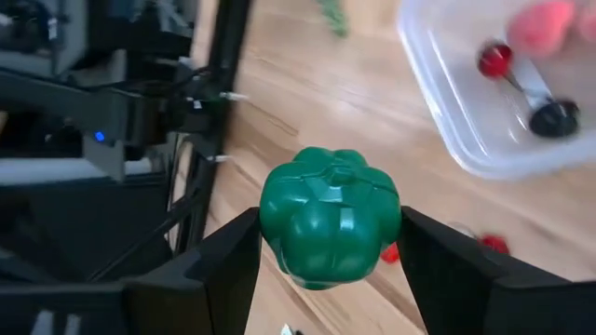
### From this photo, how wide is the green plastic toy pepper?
0.043 m

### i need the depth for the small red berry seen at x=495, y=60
0.202 m

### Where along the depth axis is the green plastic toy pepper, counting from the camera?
0.091 m

